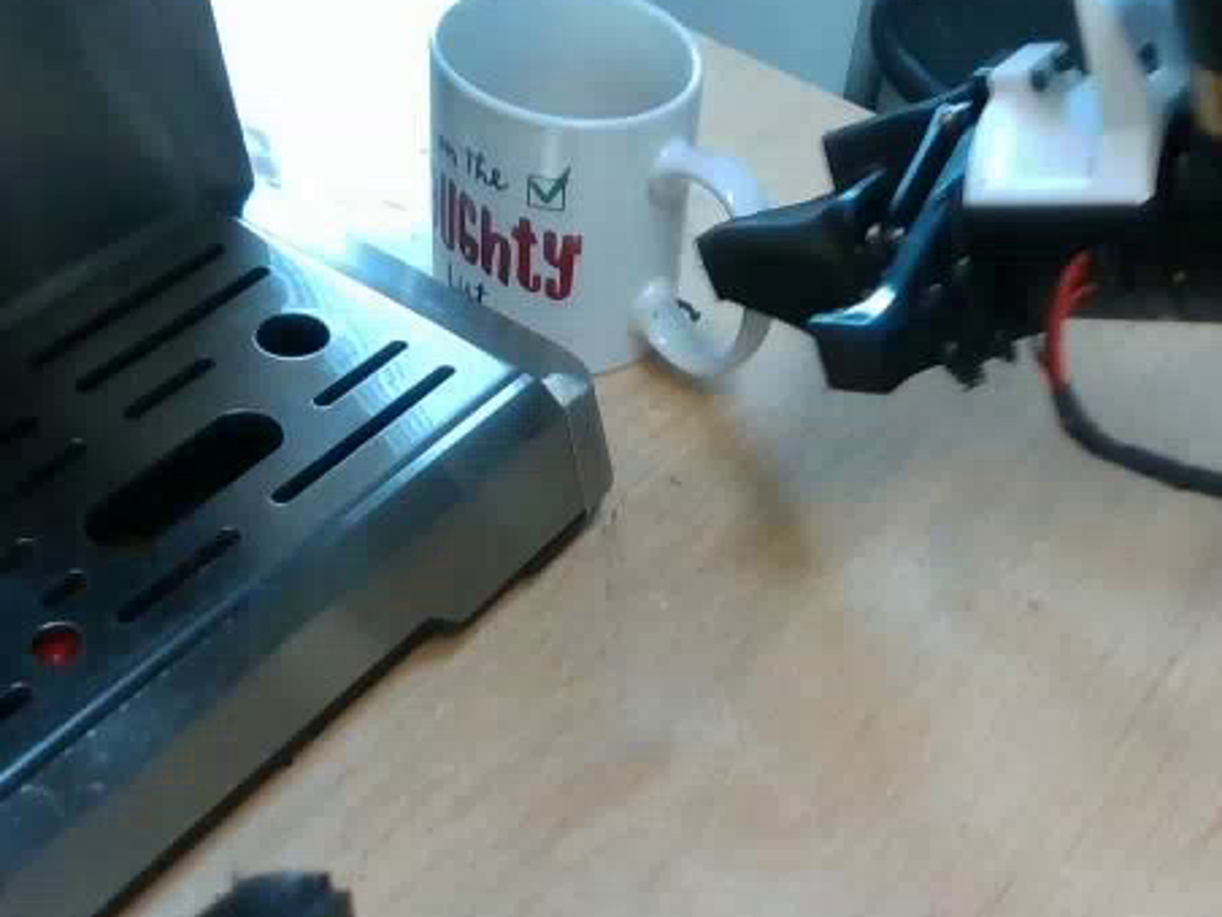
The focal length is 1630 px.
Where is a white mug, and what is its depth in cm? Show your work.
Pixel: (569, 87)
Endpoints: (434, 185), (753, 177)
Size in pixels = √((753 − 434)² + (185 − 177)²) = 319 px
True size ≈ 9.7 cm
Depth = focal length × true size / size in pixels = 1630 × 9.7 / 319 = 49.6 cm
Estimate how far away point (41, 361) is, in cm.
41.3
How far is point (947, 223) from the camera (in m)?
0.409
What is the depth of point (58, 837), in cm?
33.4
